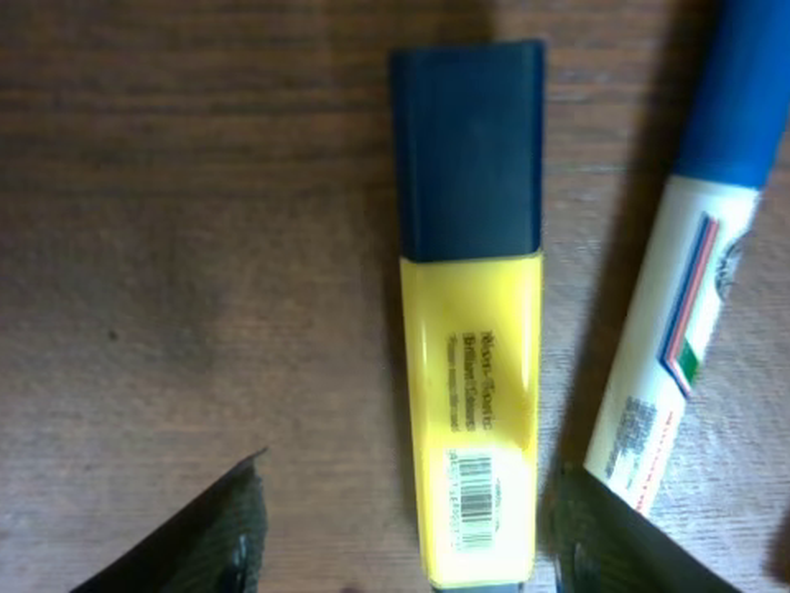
Along the approach vector, what's the offset from the TCP to the yellow highlighter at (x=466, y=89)? Give it in millimetres.
Answer: Around 15 mm.
Self-check: in my camera frame, up or down to aim at the yellow highlighter?
Answer: Up.
In which direction and by how much should the end effector translate sideways to align with the yellow highlighter? Give it in millimetres.
Answer: 8 mm right.
Should the hand be moved left or right to match up with the blue-capped whiteboard marker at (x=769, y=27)?
Answer: Right.
